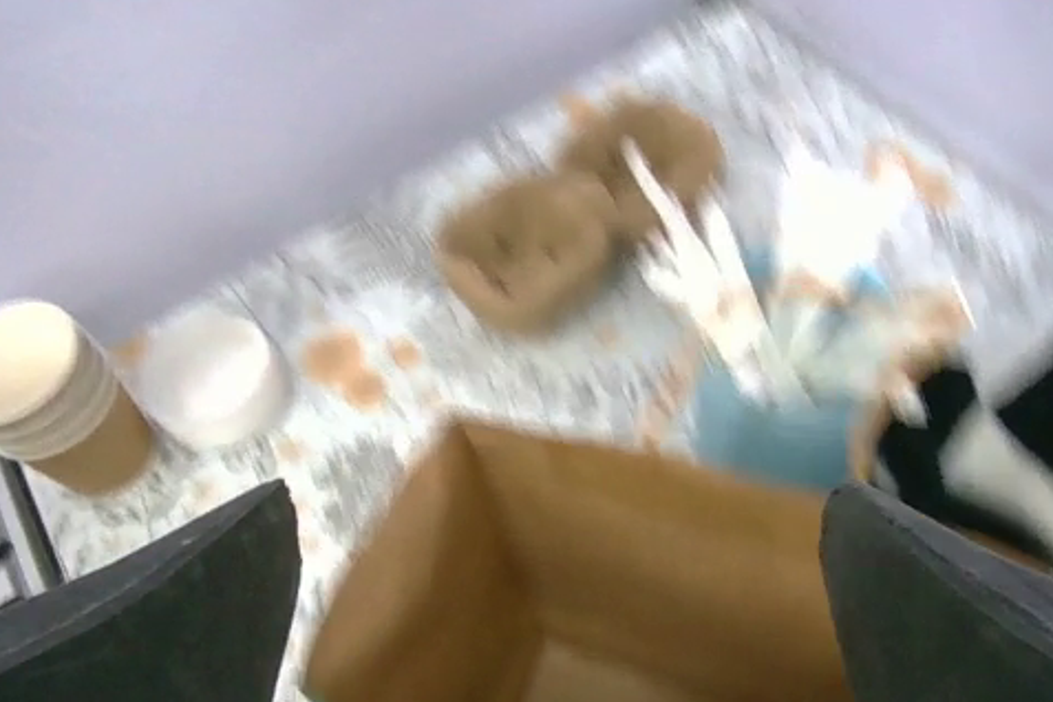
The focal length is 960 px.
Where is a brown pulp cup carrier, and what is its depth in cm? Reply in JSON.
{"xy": [524, 246], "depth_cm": 68.5}
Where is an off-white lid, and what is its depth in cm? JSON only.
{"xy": [12, 352], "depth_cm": 57.5}
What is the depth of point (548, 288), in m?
0.626
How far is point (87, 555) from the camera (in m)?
0.639
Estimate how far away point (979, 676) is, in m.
0.093
